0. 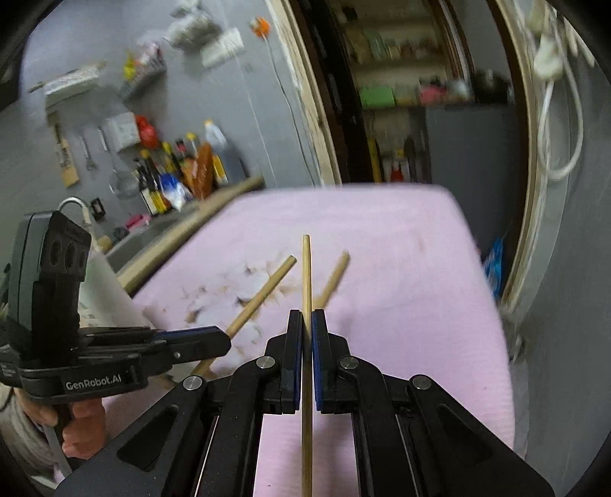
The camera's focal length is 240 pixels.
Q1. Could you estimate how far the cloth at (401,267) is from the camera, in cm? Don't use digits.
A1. Twenty-two centimetres.

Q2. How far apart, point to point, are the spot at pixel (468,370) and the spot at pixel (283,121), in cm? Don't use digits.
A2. Seventy-four centimetres.

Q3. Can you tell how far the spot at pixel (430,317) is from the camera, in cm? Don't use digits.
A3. Sixteen centimetres.

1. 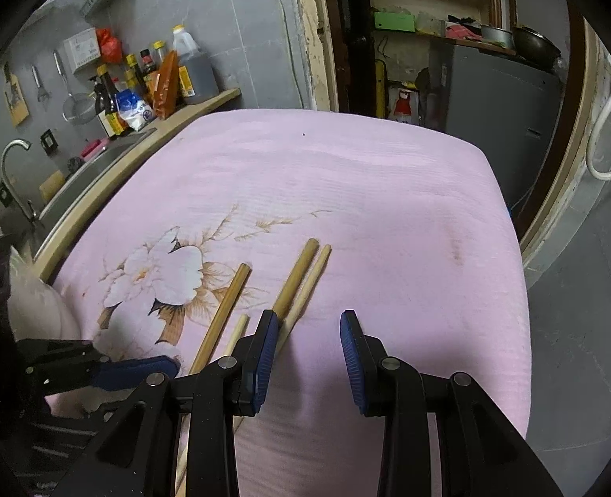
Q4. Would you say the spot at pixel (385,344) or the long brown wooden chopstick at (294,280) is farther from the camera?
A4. The long brown wooden chopstick at (294,280).

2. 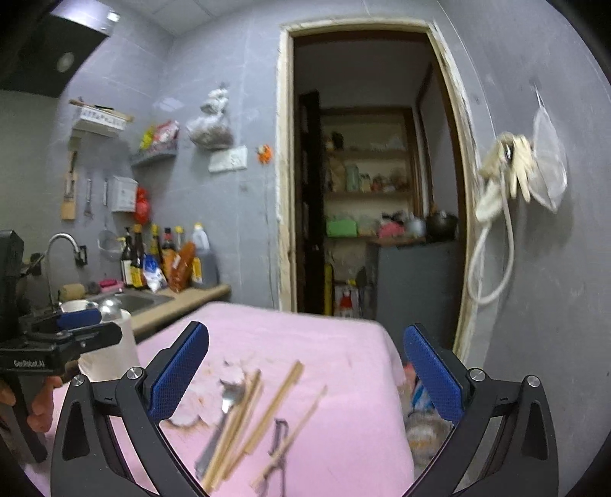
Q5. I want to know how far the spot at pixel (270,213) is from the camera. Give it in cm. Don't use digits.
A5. Eighty-four centimetres.

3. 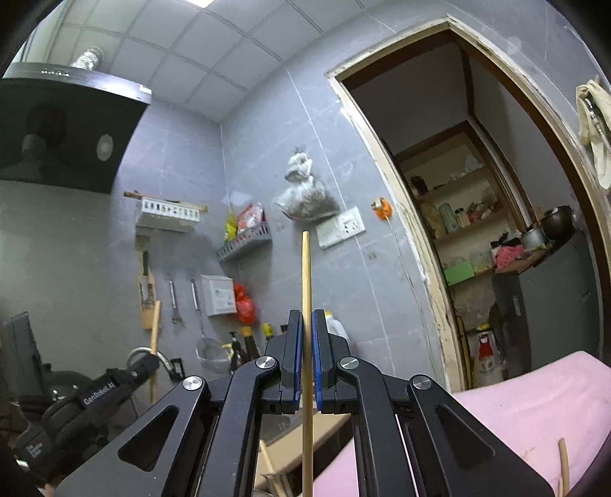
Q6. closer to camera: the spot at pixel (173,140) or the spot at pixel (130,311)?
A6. The spot at pixel (130,311).

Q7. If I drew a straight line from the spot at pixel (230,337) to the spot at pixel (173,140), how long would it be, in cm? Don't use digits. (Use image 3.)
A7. One hundred one centimetres.

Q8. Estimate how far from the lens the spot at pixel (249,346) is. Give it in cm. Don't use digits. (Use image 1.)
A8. Nine centimetres.

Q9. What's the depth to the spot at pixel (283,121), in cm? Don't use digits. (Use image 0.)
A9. Sixty-four centimetres.

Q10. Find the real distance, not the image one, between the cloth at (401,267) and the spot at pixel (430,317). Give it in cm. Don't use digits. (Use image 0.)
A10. Seven centimetres.

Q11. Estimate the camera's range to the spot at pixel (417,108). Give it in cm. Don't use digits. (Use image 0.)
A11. Eighty-two centimetres.

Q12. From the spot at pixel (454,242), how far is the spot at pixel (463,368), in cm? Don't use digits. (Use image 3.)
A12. One hundred forty centimetres.

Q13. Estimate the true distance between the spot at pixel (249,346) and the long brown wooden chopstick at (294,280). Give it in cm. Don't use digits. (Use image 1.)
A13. Six centimetres.

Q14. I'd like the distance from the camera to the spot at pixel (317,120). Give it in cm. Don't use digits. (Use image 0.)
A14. Sixty-two centimetres.

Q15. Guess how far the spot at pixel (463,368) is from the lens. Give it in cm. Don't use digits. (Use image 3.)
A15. Fifty-four centimetres.

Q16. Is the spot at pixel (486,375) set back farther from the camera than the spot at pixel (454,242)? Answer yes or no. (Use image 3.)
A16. No.

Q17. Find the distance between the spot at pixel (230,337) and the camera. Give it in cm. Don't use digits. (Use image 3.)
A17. Eighty-nine centimetres.

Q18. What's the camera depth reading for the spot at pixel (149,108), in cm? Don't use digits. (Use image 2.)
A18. Eighty-nine centimetres.

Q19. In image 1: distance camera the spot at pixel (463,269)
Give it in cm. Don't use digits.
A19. Thirteen centimetres.

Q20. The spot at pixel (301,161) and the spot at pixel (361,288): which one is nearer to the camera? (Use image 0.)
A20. The spot at pixel (361,288).

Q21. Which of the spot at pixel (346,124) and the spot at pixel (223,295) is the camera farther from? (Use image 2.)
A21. The spot at pixel (346,124).

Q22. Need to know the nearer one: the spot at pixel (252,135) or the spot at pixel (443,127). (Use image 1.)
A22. The spot at pixel (252,135).

